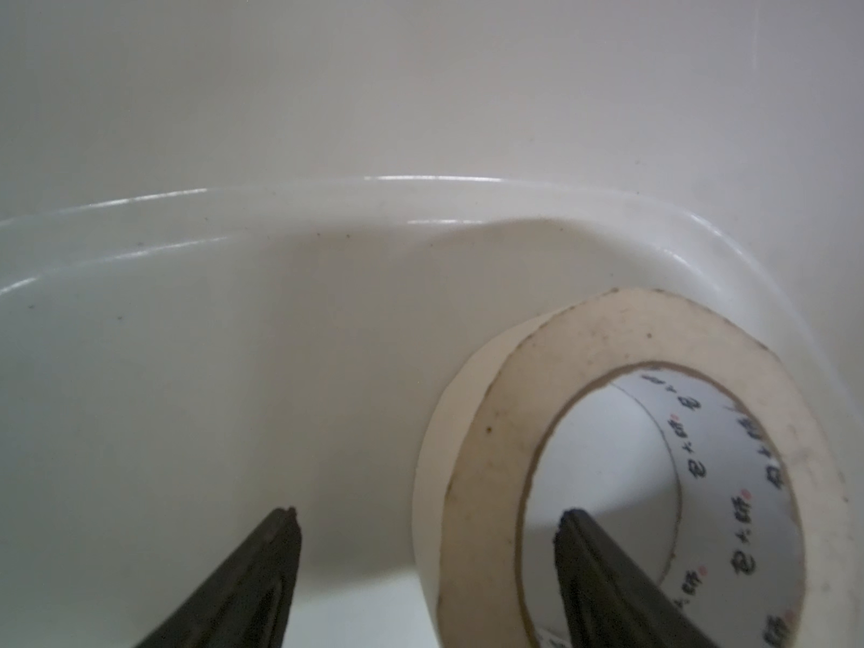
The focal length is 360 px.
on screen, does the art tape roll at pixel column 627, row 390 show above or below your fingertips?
Above.

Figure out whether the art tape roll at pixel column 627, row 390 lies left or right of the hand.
Right.

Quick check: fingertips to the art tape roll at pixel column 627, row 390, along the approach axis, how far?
0.040 m.

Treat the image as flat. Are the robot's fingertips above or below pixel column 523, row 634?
Above.

